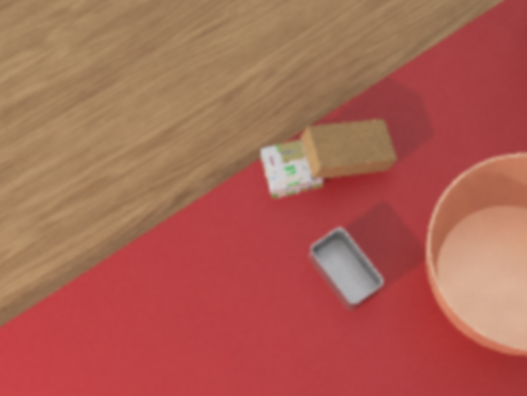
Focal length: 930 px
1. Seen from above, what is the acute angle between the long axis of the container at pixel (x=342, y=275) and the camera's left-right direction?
55 deg
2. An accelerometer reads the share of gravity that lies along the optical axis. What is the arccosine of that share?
22 deg
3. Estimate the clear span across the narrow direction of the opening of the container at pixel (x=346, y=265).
4.3 cm
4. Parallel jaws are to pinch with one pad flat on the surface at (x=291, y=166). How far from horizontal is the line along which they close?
90 deg
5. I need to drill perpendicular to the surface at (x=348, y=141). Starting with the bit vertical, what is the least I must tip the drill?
17 deg
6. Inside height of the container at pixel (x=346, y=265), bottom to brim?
3.0 cm
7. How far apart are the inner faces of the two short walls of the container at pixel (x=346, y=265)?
7.9 cm
